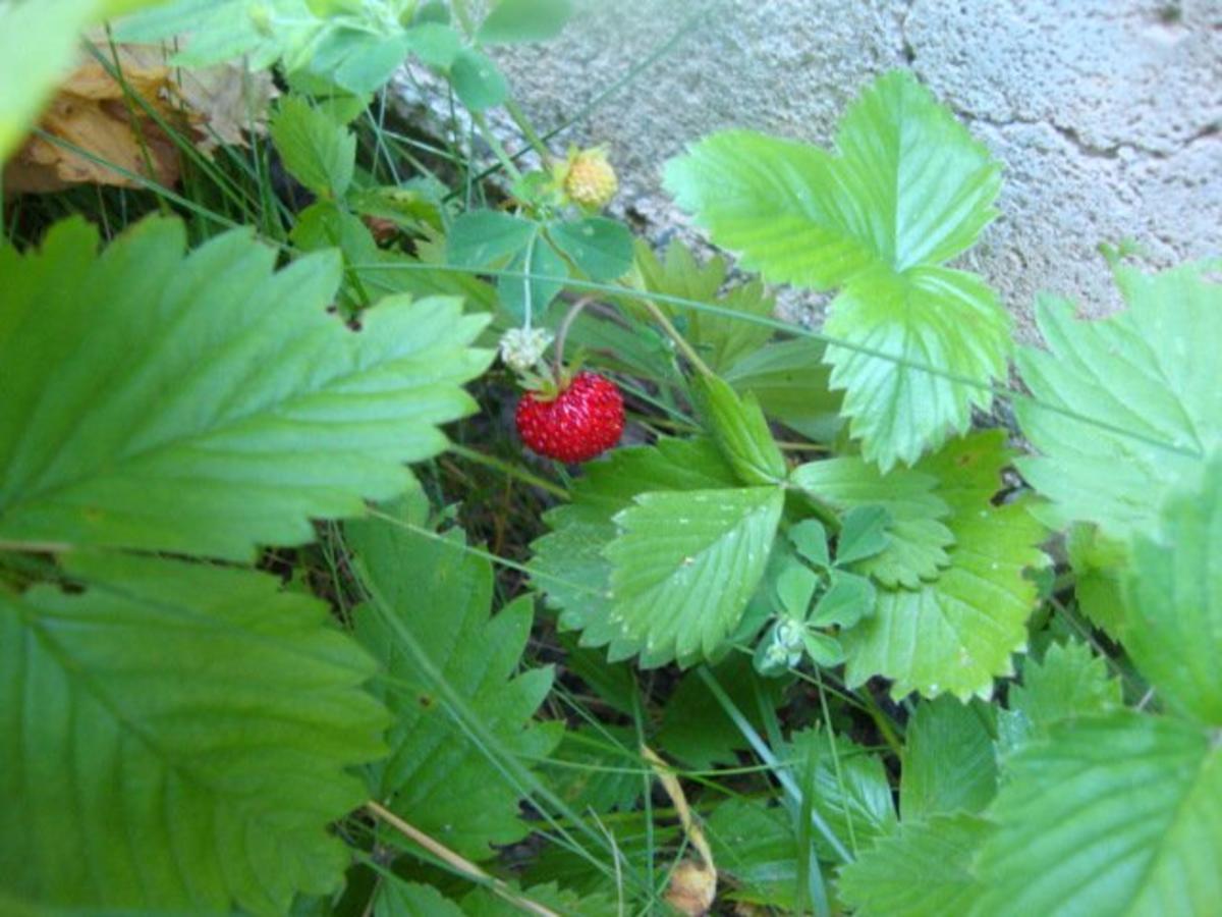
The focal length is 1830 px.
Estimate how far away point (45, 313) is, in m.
0.174
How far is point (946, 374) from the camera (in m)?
0.209
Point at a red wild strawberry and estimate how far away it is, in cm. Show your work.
Pixel: (572, 420)
Edges: (518, 433), (622, 406)
Size in the image = √((622 − 518)² + (433 − 406)²) = 107 px
Real size ≈ 1.3 cm
Distance from the camera = focal length × real size ÷ size in the image = 1830 × 1.3 ÷ 107 = 22.2 cm
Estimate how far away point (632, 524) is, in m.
0.220
